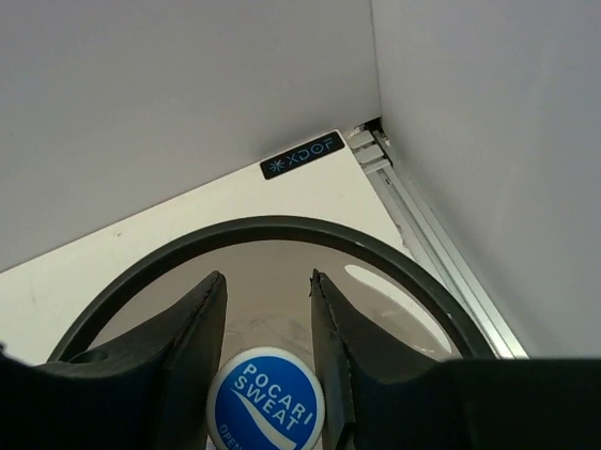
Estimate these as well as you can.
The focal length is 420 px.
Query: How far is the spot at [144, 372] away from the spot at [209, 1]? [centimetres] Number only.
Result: 40.2
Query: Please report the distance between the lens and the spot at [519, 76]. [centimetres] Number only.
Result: 26.2
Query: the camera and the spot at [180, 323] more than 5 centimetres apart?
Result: Yes.
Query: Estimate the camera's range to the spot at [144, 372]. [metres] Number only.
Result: 0.066
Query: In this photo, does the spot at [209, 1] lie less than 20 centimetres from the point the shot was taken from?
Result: No.
